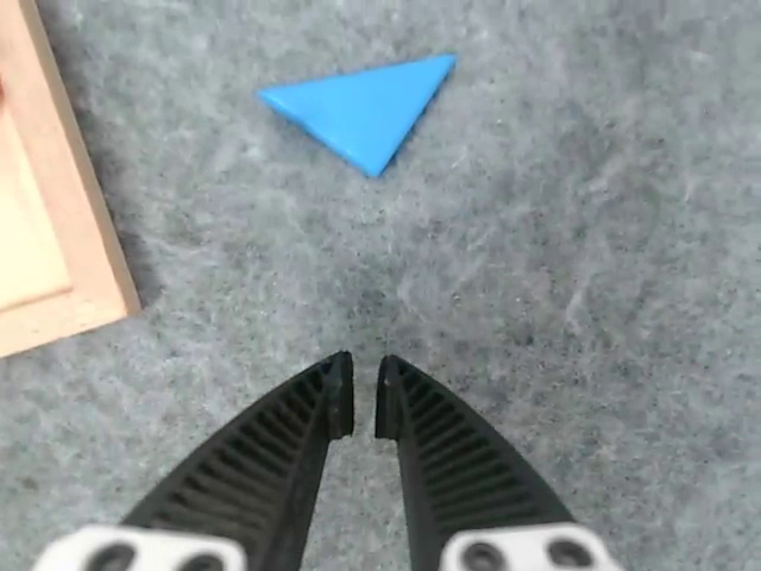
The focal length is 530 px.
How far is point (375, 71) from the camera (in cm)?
12.9
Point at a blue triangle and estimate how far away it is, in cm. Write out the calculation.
Position in the image: (360, 113)
Edges: (356, 74), (375, 175)
Apparent size = √((375 - 356)² + (175 - 74)²) = 103 px
Real size ≈ 2.4 cm
Depth = focal length × real size / apparent size = 530 × 2.4 / 103 = 12.3 cm
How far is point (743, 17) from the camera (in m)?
0.145
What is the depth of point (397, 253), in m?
0.139
